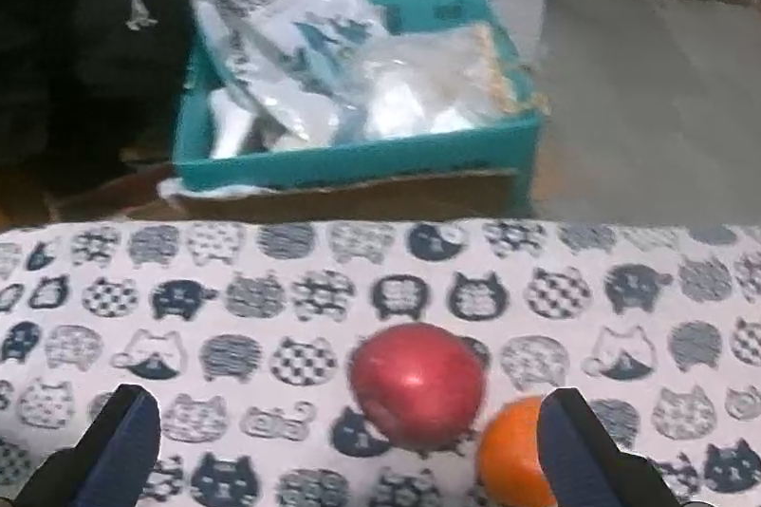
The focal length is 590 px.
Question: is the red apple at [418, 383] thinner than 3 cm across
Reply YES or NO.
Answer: NO

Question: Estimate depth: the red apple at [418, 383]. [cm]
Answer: 29.5

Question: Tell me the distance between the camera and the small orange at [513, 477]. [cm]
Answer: 27.5

